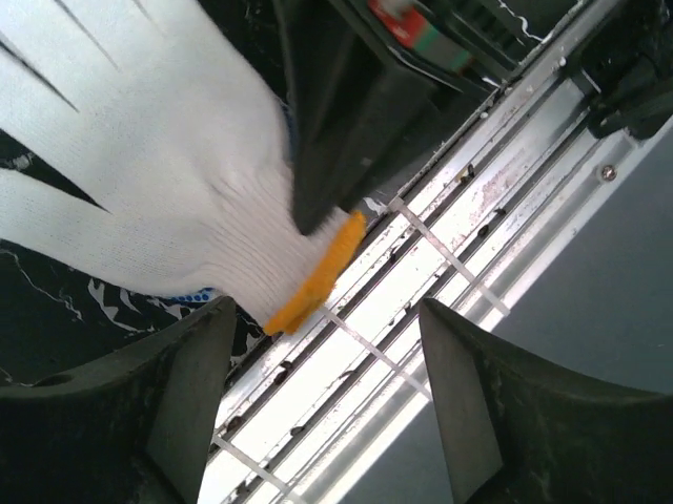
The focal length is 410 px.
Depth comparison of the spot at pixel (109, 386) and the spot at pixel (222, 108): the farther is the spot at pixel (222, 108).
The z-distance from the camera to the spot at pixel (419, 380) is 23.5 cm.
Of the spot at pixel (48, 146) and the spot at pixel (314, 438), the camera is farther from the spot at pixel (314, 438).
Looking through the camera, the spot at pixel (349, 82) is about 14.1 cm away.
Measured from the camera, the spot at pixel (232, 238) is 20.3 cm away.
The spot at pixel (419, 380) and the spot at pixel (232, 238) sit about 13.1 cm from each other.
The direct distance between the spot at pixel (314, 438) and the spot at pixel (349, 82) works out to 18.4 cm.
